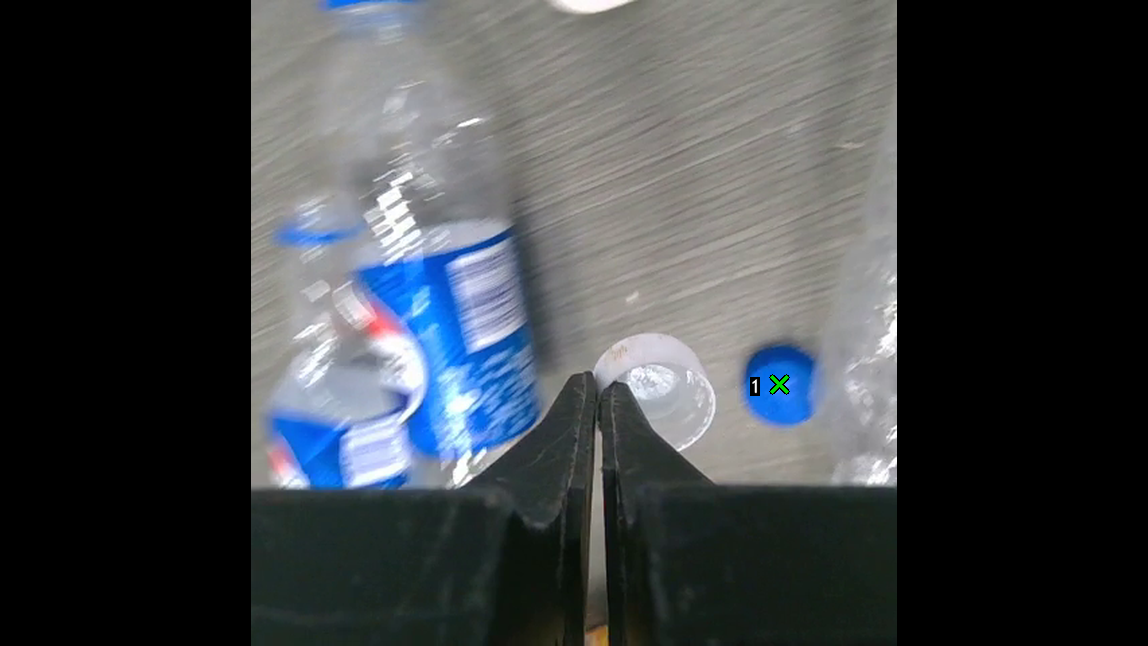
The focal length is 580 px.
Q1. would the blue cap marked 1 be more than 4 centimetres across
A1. no

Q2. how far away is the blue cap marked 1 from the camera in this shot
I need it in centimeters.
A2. 22.2 centimetres

